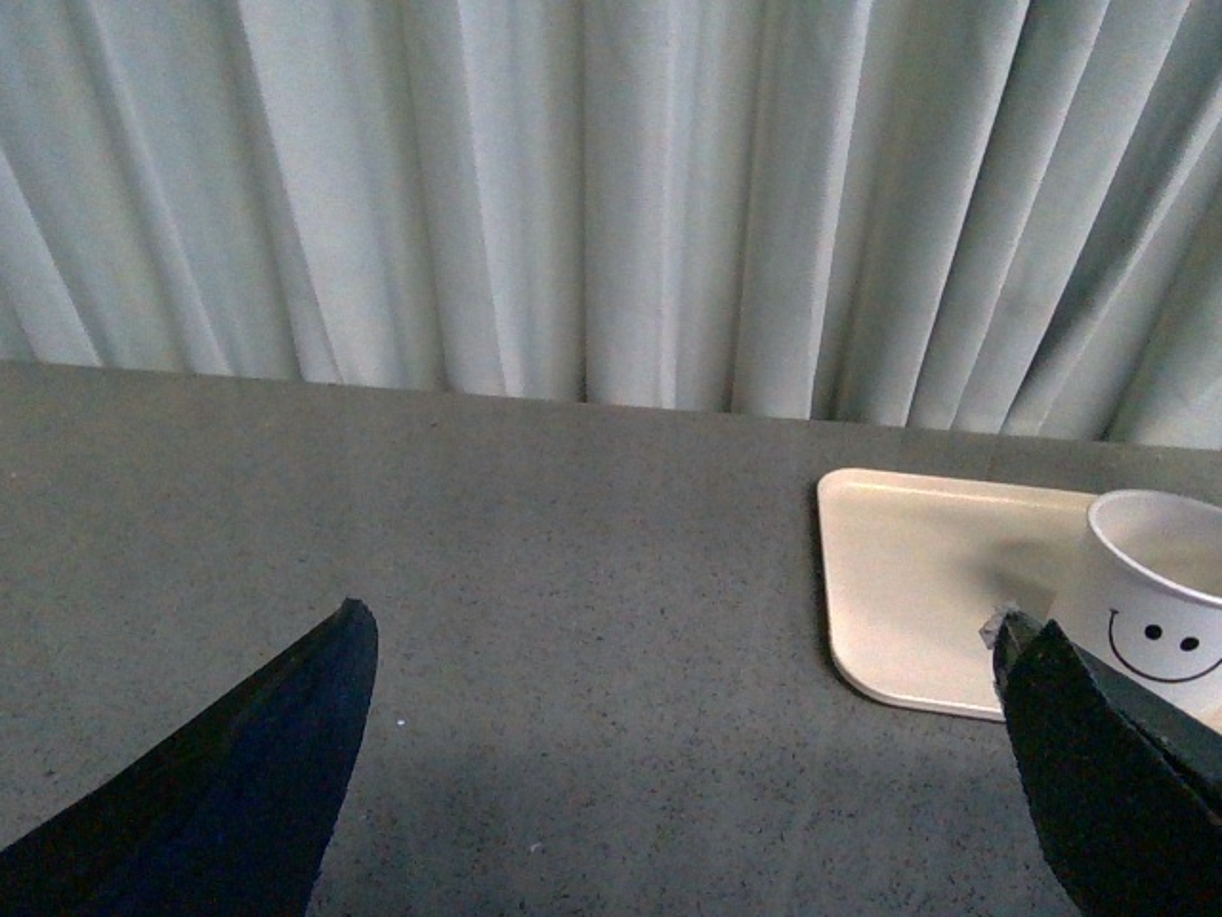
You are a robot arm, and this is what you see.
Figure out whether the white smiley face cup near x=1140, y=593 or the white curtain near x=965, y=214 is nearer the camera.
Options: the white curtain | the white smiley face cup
the white smiley face cup

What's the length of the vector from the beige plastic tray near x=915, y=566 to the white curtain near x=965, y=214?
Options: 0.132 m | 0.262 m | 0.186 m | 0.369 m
0.262 m

